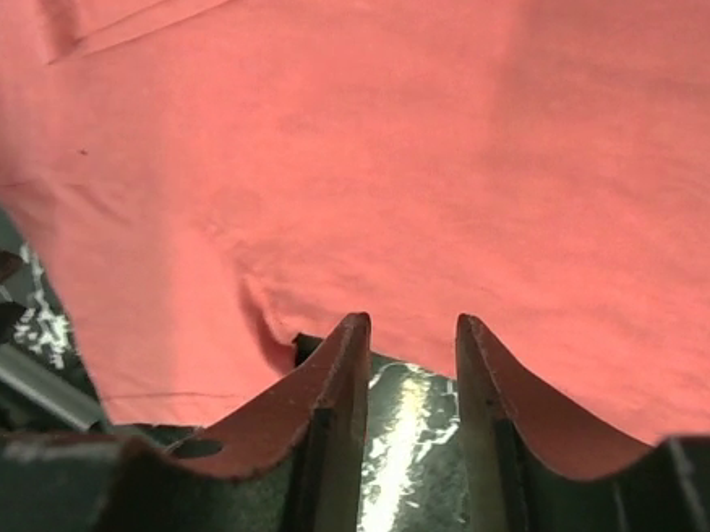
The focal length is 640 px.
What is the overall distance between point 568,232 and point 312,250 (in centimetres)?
12.0

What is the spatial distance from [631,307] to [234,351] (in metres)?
0.215

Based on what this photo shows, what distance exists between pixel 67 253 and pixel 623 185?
1.073 feet

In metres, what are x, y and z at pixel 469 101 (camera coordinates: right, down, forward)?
(0.042, -0.061, 0.230)

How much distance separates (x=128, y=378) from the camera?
16.73 inches

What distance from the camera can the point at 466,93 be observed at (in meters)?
0.230

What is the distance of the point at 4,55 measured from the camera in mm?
361

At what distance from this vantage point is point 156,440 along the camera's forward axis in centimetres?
44.1

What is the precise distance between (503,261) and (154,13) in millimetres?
192

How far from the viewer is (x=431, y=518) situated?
0.331m

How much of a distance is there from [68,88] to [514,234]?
0.248 m

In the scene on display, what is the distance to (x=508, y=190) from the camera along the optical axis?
0.235 m

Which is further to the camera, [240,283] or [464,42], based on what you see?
[240,283]

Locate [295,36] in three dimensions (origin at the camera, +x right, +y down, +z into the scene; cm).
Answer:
(-2.4, -9.3, 25.8)

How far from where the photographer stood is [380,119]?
253 mm

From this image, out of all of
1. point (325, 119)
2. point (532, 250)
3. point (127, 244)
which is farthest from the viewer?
point (127, 244)

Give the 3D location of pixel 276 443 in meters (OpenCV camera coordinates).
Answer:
(-0.009, 0.021, 0.079)

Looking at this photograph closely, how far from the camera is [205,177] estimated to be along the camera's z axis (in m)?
0.317

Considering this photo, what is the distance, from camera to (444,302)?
0.888 ft

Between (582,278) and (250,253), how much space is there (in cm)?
16.3

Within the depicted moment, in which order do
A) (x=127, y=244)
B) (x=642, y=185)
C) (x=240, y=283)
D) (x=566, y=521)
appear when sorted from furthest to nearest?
(x=127, y=244) → (x=240, y=283) → (x=642, y=185) → (x=566, y=521)

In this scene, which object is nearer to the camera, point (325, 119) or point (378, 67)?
point (378, 67)

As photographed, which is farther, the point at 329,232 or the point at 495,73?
the point at 329,232
